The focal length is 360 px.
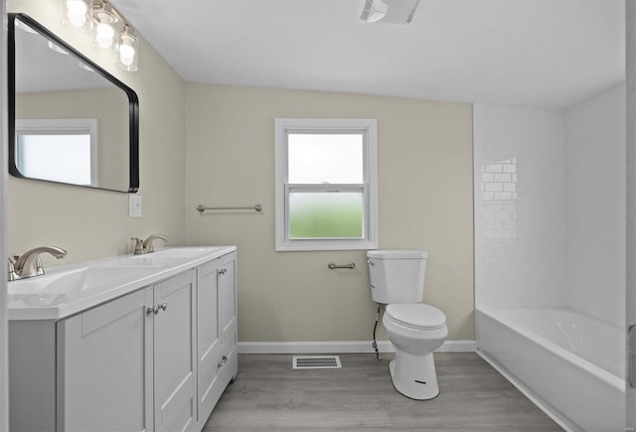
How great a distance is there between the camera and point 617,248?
8.37ft

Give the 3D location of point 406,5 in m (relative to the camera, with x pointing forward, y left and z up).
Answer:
(1.64, -0.41, 0.96)

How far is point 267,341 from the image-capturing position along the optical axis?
295 centimetres

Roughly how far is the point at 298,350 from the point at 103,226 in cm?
178

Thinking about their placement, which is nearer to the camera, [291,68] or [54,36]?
[54,36]

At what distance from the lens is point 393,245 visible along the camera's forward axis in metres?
2.97

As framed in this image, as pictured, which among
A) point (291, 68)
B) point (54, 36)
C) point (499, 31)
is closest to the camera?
point (54, 36)

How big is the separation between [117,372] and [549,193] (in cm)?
327

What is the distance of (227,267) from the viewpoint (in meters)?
2.31

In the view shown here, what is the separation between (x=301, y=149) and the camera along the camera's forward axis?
305 centimetres

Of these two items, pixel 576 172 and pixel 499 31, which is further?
pixel 576 172

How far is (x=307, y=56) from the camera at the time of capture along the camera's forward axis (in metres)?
2.42

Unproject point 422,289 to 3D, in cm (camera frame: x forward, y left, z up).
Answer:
(284, -83, -58)

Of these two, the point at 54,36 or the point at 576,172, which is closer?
the point at 54,36

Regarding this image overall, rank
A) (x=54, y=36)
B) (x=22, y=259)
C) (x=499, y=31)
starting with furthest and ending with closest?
(x=499, y=31), (x=54, y=36), (x=22, y=259)

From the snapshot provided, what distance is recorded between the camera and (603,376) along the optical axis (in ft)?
5.45

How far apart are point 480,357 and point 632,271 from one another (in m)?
2.82

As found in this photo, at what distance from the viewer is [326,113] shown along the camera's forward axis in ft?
9.75

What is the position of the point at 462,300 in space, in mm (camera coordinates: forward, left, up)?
(2996, -1207, -705)

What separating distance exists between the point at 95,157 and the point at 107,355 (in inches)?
43.4

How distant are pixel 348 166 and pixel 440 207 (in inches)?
33.2

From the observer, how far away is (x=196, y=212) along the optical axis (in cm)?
295

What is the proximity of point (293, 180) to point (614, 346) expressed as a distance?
2631mm
